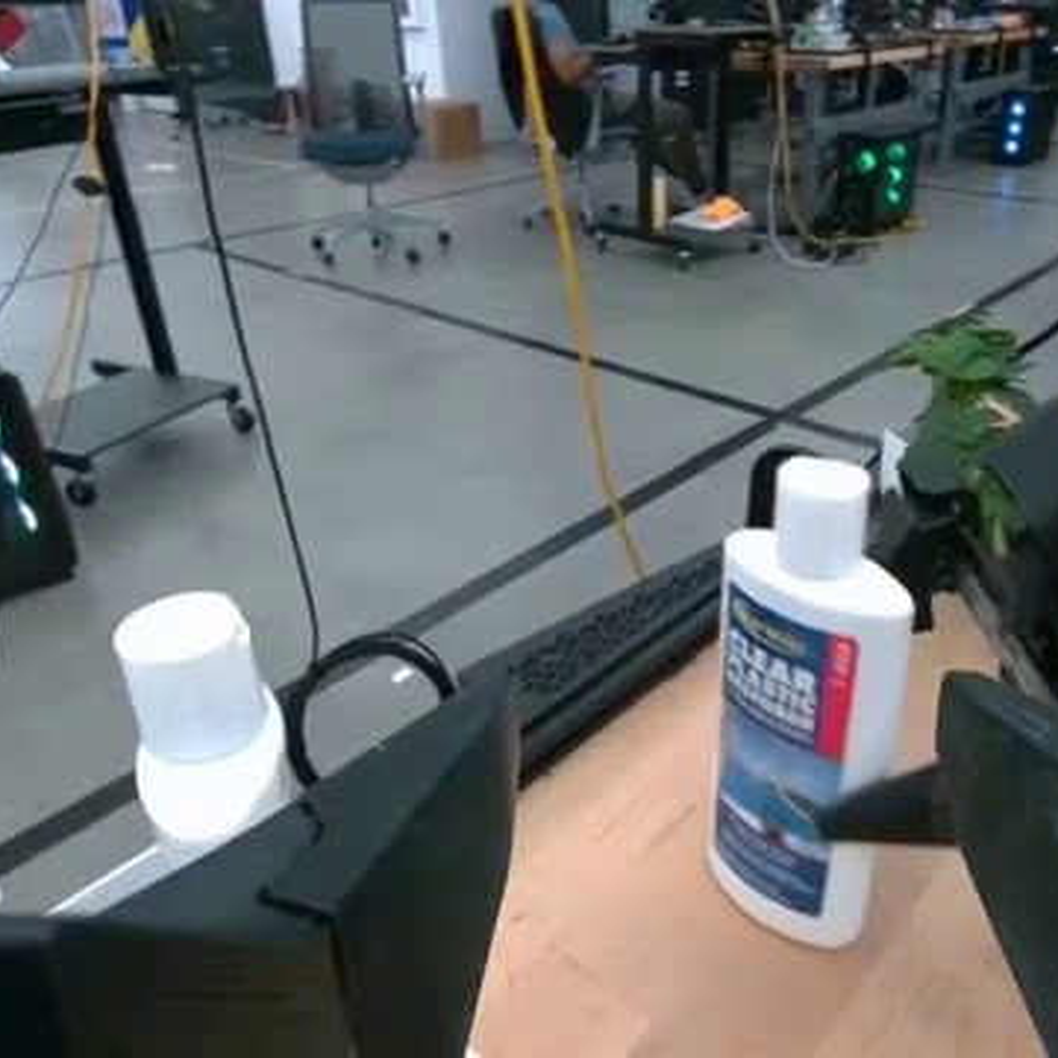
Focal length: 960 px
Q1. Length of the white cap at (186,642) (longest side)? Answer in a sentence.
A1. End to end, the white cap at (186,642) spans about 3.8 centimetres.

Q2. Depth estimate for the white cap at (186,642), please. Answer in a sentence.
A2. The depth of the white cap at (186,642) is 20.2 centimetres.

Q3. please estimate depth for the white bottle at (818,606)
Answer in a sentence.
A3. Measured from the camera, the white bottle at (818,606) is 27.5 centimetres away.

